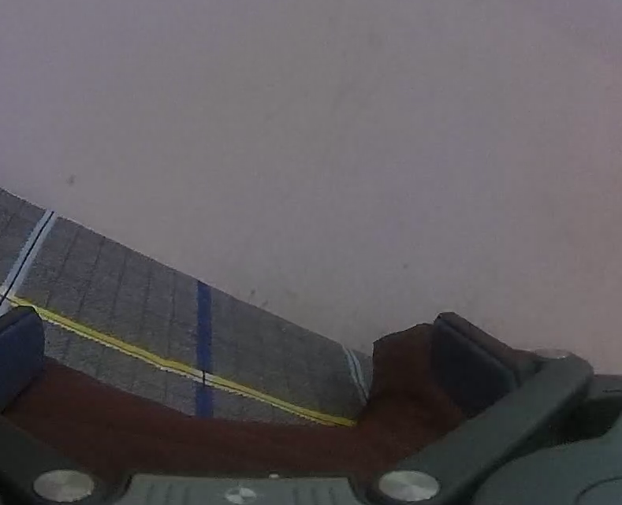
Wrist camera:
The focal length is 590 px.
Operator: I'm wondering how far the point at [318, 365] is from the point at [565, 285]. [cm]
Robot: approx. 20.8cm
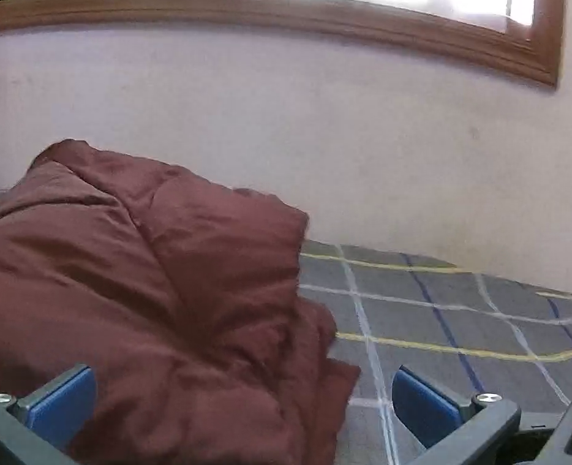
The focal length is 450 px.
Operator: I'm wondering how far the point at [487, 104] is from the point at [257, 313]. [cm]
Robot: approx. 66.7cm
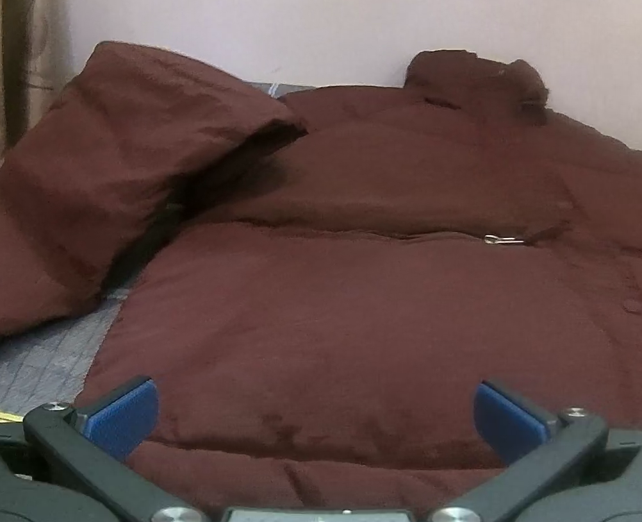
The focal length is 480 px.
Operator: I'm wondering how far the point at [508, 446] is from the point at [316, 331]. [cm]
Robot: approx. 13.7cm
